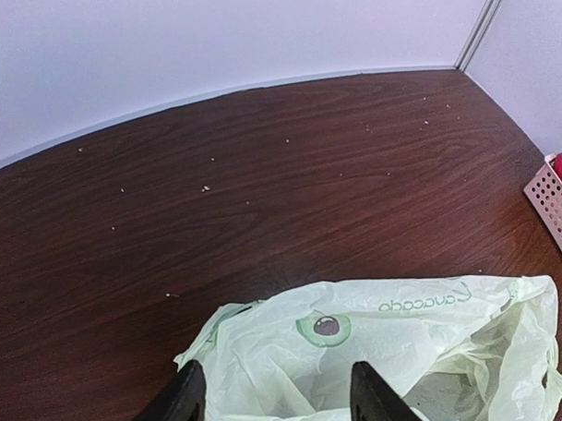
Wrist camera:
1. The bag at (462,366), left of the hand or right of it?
right
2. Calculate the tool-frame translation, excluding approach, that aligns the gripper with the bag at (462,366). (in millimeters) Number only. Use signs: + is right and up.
[205, -175]
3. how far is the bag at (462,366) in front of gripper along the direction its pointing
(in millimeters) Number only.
119
